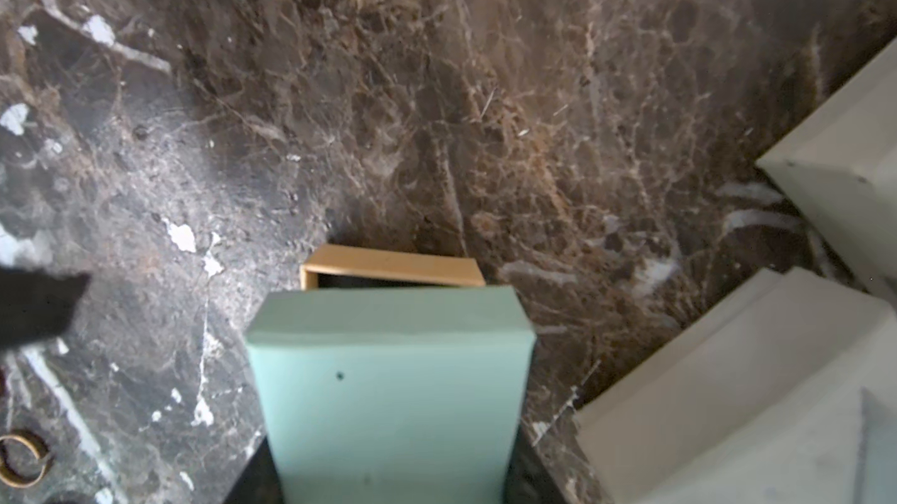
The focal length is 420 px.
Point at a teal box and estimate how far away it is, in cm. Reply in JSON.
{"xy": [391, 372], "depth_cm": 7.1}
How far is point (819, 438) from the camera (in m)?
0.096
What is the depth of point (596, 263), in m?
0.131
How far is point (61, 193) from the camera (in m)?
0.136
